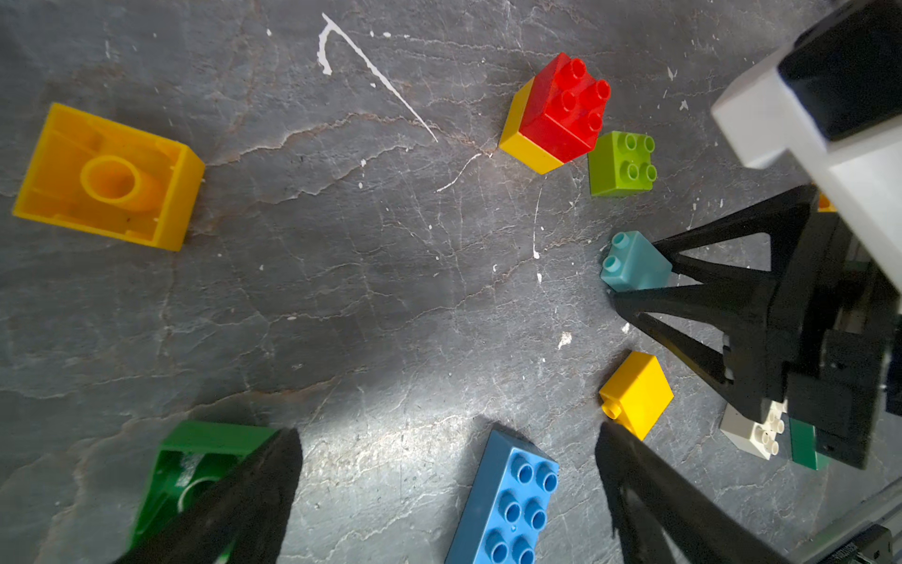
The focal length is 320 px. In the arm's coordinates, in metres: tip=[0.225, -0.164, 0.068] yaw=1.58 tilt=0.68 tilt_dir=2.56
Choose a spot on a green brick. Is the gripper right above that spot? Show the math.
Green brick: at (621, 169)
Where the gripper would land: (400, 396)
Error right in the image ~ 0.122 m
Error up in the image ~ 0.111 m
Image right, in the arm's axes = (cos(yaw), sin(yaw)) = (cos(1.58), sin(1.58)) = (-0.009, 1.000)
Image up, in the arm's axes = (-sin(yaw), cos(yaw)) = (-1.000, -0.009)
Move = error right * image right + error up * image up = 0.122 * (-0.009, 1.000) + 0.111 * (-1.000, -0.009) = (-0.112, 0.121) m
Target = tip + move = (0.225, -0.164) + (-0.112, 0.121) = (0.113, -0.043) m
Distance to move = sqrt((-0.112)**2 + 0.121**2) = 0.165 m
Lined up (within 0.02 m)? 0.165 >= 0.02, so no
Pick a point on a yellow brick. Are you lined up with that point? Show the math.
Yellow brick: at (637, 394)
Where the gripper would land: (400, 396)
Error right in the image ~ 0.139 m
Error up in the image ~ -0.011 m
Image right, in the arm's axes = (cos(yaw), sin(yaw)) = (cos(1.58), sin(1.58)) = (-0.009, 1.000)
Image up, in the arm's axes = (-sin(yaw), cos(yaw)) = (-1.000, -0.009)
Move = error right * image right + error up * image up = 0.139 * (-0.009, 1.000) + (-0.011) * (-1.000, -0.009) = (0.010, 0.139) m
Target = tip + move = (0.225, -0.164) + (0.010, 0.139) = (0.235, -0.025) m
Distance to move = sqrt(0.010**2 + 0.139**2) = 0.139 m
Lined up (within 0.02 m)? 0.139 >= 0.02, so no
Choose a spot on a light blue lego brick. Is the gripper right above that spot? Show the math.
Light blue lego brick: at (505, 512)
Where the gripper would land: (400, 396)
Error right in the image ~ 0.042 m
Error up in the image ~ -0.045 m
Image right, in the arm's axes = (cos(yaw), sin(yaw)) = (cos(1.58), sin(1.58)) = (-0.009, 1.000)
Image up, in the arm's axes = (-sin(yaw), cos(yaw)) = (-1.000, -0.009)
Move = error right * image right + error up * image up = 0.042 * (-0.009, 1.000) + (-0.045) * (-1.000, -0.009) = (0.045, 0.042) m
Target = tip + move = (0.225, -0.164) + (0.045, 0.042) = (0.270, -0.122) m
Distance to move = sqrt(0.045**2 + 0.042**2) = 0.062 m
Lined up (within 0.02 m)? 0.062 >= 0.02, so no
